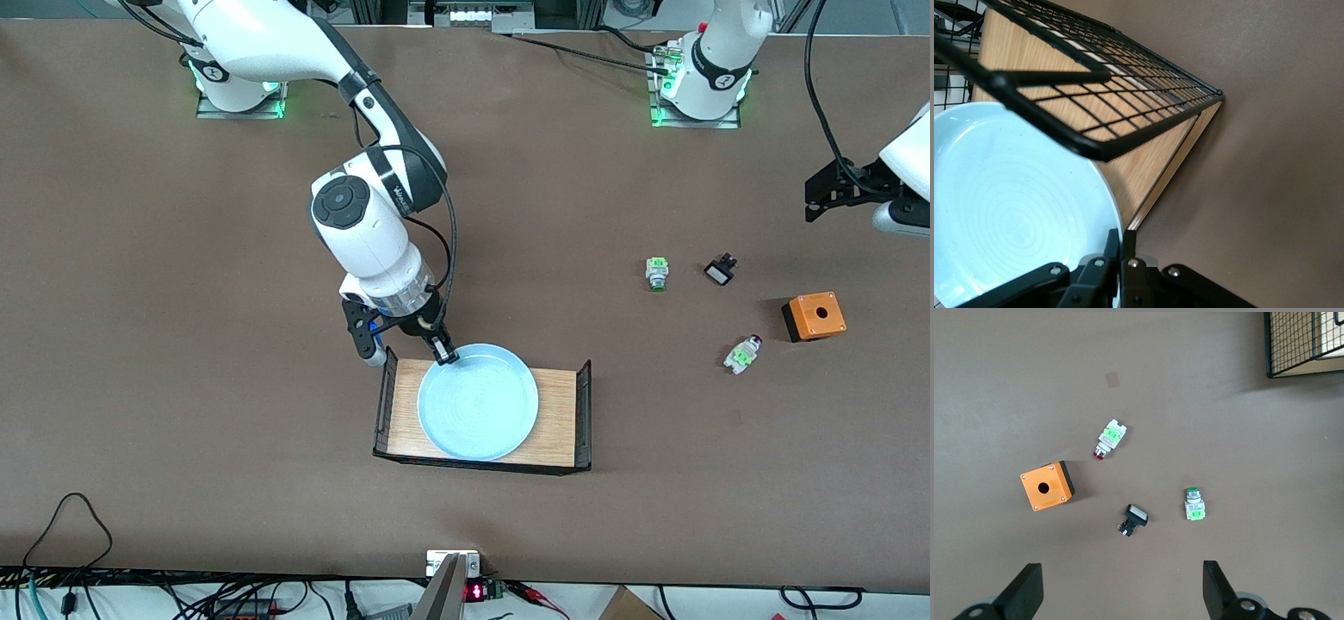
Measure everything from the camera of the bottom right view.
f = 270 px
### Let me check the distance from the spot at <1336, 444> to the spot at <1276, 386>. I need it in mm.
176 millimeters.

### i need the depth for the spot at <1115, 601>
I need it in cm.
62.0 centimeters.

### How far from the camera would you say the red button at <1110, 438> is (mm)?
540 millimeters.

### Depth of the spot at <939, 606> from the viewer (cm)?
63.4 centimeters.

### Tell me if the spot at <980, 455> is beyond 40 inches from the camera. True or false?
False.

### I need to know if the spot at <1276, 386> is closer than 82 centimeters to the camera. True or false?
True.

